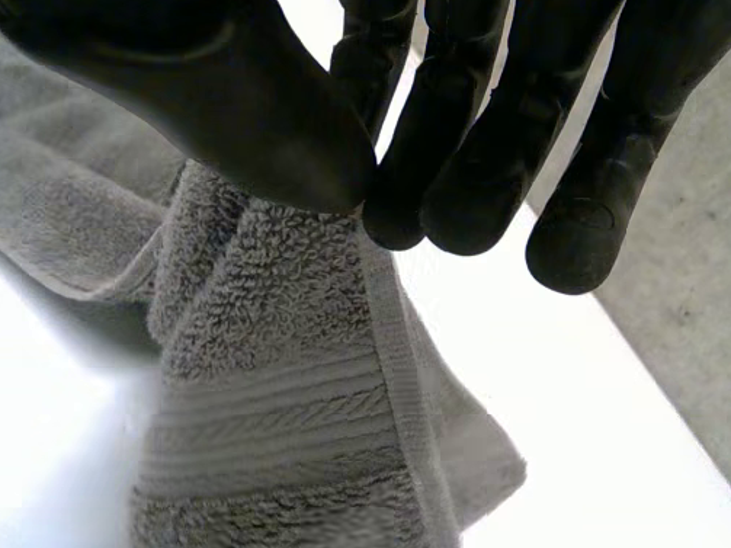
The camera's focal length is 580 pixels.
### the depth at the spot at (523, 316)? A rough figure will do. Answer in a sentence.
The distance between the lens and the spot at (523, 316) is 23 in.

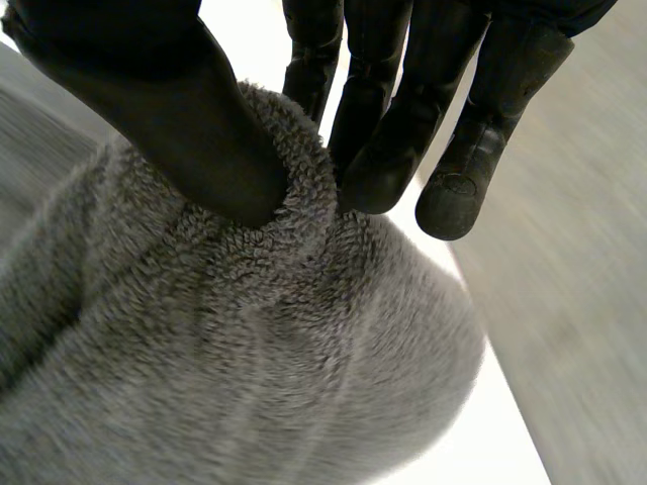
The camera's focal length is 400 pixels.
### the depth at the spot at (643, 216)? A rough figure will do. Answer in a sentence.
The distance between the lens and the spot at (643, 216) is 22 in.

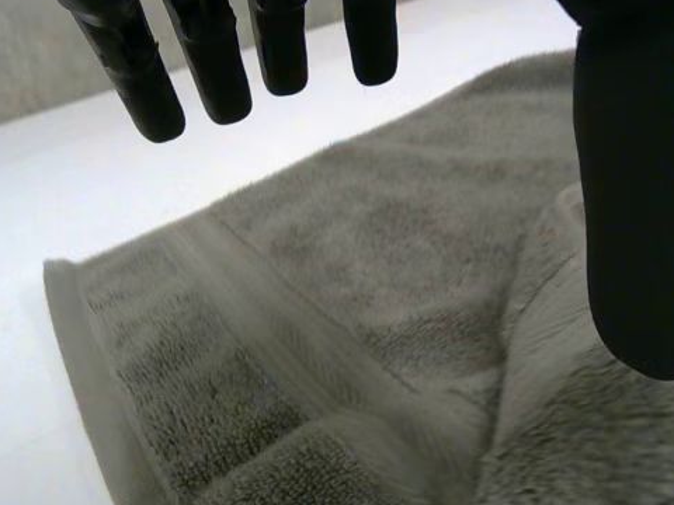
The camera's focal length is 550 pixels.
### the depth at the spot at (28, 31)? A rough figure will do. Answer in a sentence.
The distance between the lens and the spot at (28, 31) is 25 in.

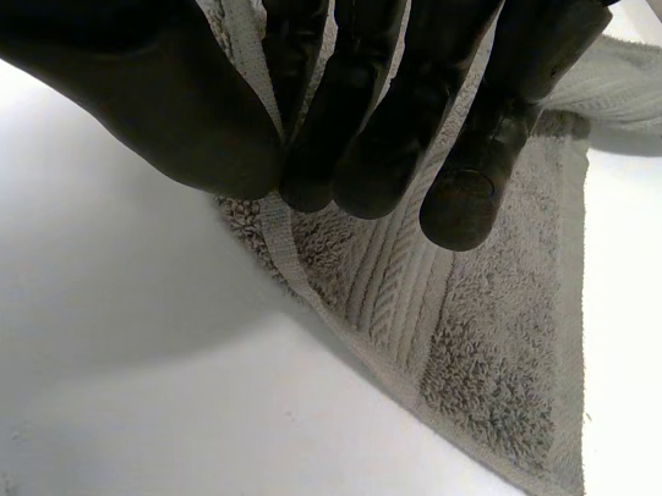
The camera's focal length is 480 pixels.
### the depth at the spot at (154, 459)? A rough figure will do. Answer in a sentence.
The distance between the lens and the spot at (154, 459) is 5 in.

